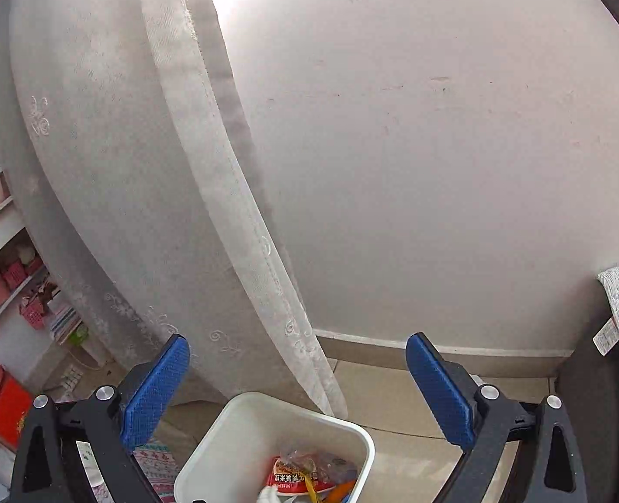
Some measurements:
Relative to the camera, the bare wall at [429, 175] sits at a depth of 331 millimetres.
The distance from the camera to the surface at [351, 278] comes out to 495 millimetres.
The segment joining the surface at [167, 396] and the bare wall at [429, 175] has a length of 370 millimetres.
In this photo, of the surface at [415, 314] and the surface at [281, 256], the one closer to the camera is the surface at [281, 256].
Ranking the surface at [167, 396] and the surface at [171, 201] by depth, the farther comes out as the surface at [171, 201].
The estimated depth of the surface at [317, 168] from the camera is 393 millimetres.
